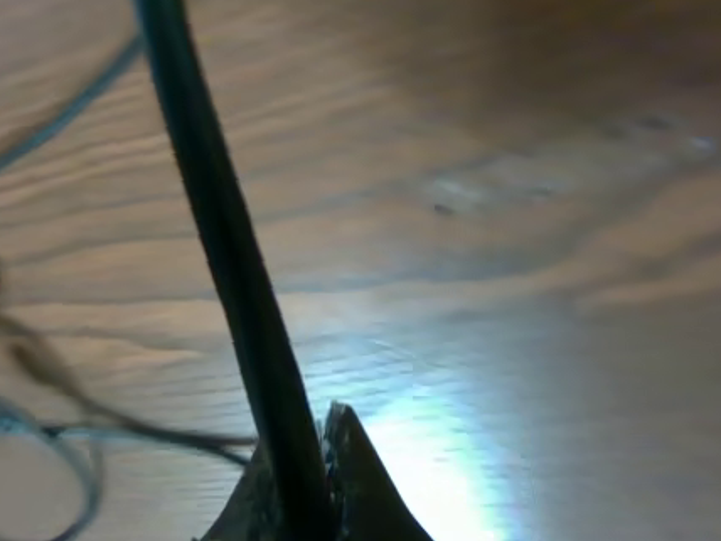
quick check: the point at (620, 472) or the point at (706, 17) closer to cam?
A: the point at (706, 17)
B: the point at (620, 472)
A
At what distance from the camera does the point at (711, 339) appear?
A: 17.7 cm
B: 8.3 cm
A
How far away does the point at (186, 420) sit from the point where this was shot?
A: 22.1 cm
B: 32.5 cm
A
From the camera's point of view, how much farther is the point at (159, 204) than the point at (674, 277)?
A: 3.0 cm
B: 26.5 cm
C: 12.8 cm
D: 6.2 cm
A
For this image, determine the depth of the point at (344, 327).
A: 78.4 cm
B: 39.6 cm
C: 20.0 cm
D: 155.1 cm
C
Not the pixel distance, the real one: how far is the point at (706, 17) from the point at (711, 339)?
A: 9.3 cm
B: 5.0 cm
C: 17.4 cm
A
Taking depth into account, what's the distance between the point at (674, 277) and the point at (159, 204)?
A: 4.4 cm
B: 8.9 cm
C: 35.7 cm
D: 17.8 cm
D
